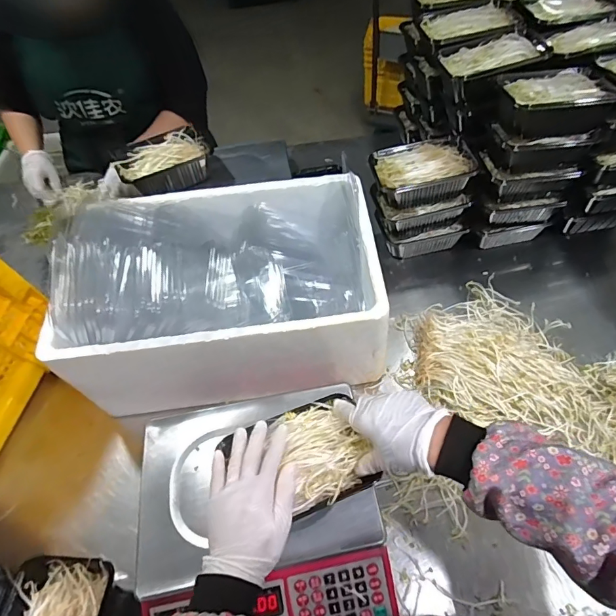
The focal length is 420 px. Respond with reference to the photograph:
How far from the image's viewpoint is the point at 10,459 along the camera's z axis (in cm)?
71.6

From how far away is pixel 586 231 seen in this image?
87.7 cm

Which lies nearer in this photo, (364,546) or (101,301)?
(364,546)

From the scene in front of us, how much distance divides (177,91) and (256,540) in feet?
3.373

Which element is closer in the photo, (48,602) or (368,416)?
(368,416)

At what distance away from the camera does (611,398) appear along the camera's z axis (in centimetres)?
64.4

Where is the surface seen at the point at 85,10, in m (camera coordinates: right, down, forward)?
(-0.448, -0.602, 0.933)

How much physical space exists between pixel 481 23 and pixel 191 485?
3.021 ft

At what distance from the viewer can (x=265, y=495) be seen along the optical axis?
43.3 cm

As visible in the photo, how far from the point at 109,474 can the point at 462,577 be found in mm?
547

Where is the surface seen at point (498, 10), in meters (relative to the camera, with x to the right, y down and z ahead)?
(0.359, -0.554, 0.796)

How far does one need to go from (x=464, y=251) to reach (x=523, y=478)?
2.029 feet

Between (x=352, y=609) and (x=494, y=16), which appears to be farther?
(x=494, y=16)

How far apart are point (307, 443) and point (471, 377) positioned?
13.25 inches

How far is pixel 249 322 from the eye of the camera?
0.619 meters

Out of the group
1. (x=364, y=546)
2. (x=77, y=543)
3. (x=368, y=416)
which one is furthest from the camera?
(x=77, y=543)

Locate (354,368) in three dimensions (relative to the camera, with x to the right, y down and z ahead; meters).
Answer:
(0.076, 0.099, 0.662)

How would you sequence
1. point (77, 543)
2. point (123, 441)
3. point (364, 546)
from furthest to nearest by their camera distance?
point (123, 441)
point (77, 543)
point (364, 546)

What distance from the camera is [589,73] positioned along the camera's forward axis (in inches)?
26.96

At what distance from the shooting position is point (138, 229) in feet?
2.370

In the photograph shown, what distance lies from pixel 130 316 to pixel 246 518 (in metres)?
0.288

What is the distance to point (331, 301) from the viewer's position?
0.717 metres

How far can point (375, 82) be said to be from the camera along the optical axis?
2288 millimetres
